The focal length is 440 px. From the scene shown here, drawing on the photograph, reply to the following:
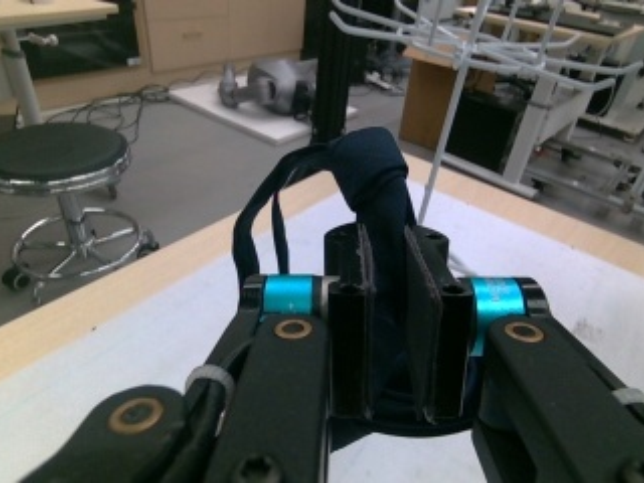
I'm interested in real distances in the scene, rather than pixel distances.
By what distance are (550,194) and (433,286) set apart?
215.3 cm

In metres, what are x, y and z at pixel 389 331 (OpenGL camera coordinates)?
(0.015, -0.020, -0.096)

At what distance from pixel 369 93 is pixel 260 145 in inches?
47.66

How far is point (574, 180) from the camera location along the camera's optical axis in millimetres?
2082

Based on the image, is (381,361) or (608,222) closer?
(381,361)

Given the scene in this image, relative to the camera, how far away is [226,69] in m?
2.465

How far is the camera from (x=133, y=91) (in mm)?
2495

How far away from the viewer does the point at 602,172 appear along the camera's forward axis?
2.190 meters

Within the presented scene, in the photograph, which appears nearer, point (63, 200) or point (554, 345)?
point (554, 345)

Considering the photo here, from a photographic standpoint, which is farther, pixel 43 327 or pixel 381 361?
pixel 43 327

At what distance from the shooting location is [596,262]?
455 millimetres

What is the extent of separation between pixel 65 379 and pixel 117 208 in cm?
140.9

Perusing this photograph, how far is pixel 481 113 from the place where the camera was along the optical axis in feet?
6.726

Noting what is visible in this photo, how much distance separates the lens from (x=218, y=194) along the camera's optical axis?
67.18 inches

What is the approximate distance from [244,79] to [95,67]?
0.774m

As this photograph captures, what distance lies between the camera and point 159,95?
97.99 inches

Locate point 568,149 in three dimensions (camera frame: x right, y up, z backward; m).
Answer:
(1.344, 0.499, -2.312)
